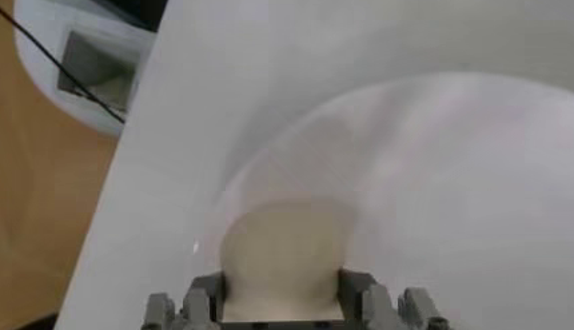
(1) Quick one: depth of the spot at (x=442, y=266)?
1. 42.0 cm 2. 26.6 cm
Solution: 2
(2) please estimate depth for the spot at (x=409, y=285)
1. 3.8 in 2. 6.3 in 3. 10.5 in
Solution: 3
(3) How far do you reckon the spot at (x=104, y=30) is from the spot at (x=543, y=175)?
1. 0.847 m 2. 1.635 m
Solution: 1
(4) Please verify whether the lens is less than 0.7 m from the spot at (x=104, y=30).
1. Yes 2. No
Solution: 2
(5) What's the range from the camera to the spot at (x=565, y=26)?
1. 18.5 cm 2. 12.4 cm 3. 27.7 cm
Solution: 3
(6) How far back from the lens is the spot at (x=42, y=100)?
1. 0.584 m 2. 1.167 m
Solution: 2
